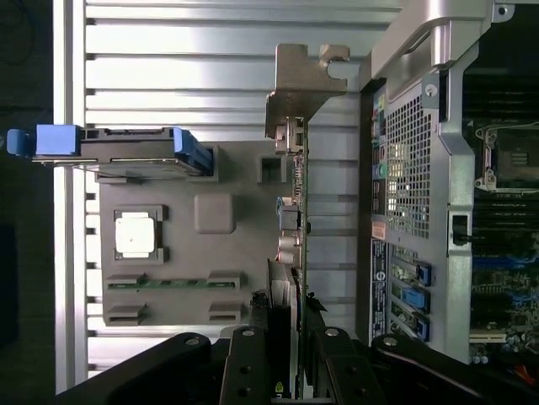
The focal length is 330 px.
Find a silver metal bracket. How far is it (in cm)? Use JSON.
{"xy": [304, 83], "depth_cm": 10.9}
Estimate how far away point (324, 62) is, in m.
0.109
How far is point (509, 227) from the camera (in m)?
0.367
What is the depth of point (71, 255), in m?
0.382
